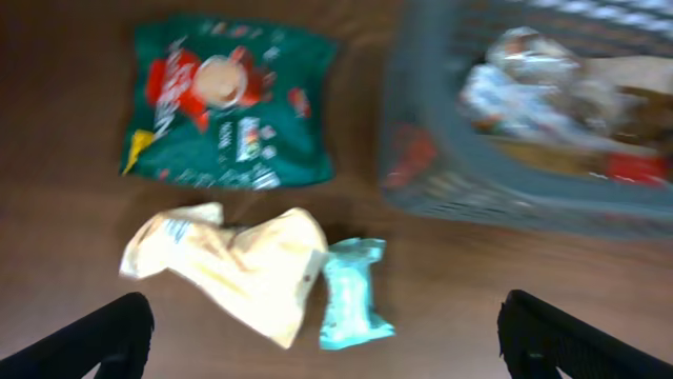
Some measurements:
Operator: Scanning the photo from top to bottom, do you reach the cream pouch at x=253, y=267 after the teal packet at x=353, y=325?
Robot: no
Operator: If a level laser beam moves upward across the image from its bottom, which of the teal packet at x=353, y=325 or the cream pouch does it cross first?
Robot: the teal packet
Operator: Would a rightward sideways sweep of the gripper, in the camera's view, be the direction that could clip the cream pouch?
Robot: no
